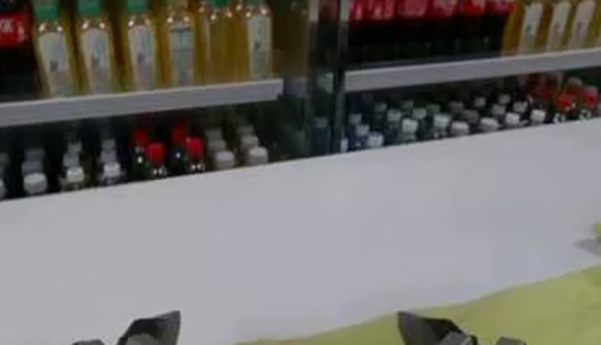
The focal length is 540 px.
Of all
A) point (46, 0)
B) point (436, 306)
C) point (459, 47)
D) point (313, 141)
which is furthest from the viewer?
point (459, 47)

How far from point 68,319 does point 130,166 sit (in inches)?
29.59

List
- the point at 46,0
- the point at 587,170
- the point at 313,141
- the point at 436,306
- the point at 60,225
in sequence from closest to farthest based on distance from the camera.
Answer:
1. the point at 436,306
2. the point at 60,225
3. the point at 587,170
4. the point at 46,0
5. the point at 313,141

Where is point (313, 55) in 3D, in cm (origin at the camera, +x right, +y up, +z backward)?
(2.0, 20.0, -93.5)

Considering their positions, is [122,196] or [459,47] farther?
[459,47]

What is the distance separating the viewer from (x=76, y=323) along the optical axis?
0.310 m

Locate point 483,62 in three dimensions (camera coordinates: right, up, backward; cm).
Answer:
(38.3, 23.1, -116.7)

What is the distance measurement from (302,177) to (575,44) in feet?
3.413

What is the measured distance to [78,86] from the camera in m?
0.901

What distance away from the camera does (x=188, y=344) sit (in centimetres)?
30.0

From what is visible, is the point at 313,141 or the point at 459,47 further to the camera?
the point at 459,47

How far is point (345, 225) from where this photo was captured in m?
0.425

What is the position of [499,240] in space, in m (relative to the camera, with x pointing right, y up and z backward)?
(0.151, -0.052, -0.419)

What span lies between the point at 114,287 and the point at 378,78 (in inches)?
32.90

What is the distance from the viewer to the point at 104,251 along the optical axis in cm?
37.5

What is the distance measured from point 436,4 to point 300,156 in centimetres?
41.8

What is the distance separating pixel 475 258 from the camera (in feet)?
1.294

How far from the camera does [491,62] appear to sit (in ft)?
3.842

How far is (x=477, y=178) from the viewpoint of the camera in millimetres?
510

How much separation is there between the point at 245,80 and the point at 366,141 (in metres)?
0.324

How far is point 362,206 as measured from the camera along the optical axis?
1.485 feet

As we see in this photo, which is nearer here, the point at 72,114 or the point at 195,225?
the point at 195,225

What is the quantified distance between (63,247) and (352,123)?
3.136 ft
